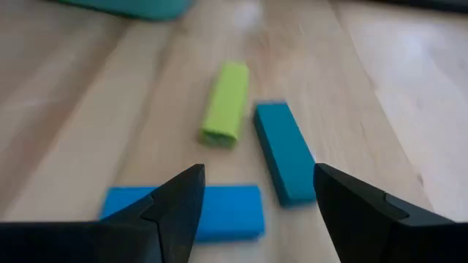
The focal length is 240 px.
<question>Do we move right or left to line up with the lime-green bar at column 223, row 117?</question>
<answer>left</answer>
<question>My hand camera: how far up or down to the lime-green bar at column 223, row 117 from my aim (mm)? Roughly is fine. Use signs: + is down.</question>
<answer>-11</answer>
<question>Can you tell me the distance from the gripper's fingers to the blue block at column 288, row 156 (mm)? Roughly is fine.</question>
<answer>40</answer>
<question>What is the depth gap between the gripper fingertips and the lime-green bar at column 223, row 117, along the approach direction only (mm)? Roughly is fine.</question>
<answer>53</answer>
